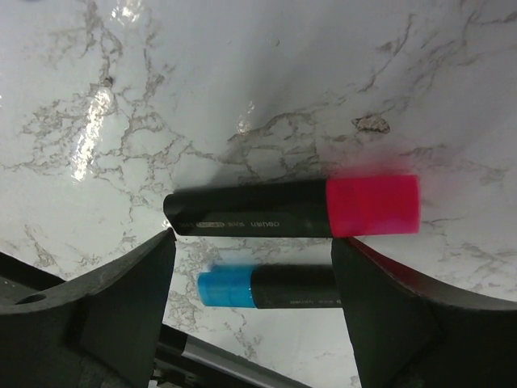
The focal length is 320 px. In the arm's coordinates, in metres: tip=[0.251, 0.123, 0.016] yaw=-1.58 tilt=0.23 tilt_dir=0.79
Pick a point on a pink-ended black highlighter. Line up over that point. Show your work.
Pink-ended black highlighter: at (370, 205)
Going straight down, the gripper lands at: (255, 226)
Error right in the image ≈ 0.046 m
Error up in the image ≈ 0.033 m
Image right, in the arm's axes = (cos(yaw), sin(yaw)) = (cos(-1.58), sin(-1.58)) = (-0.009, -1.000)
Image up, in the arm's axes = (-sin(yaw), cos(yaw)) = (1.000, -0.009)
Move = error right · image right + error up · image up = 0.046 · (-0.009, -1.000) + 0.033 · (1.000, -0.009) = (0.033, -0.046) m
Target = tip + move = (0.251, 0.123) + (0.033, -0.046) = (0.284, 0.077) m
Length of the move = √(0.033² + (-0.046)²) = 0.057 m
Lined up already (within 0.02 m)? 0.057 ≥ 0.02, so no
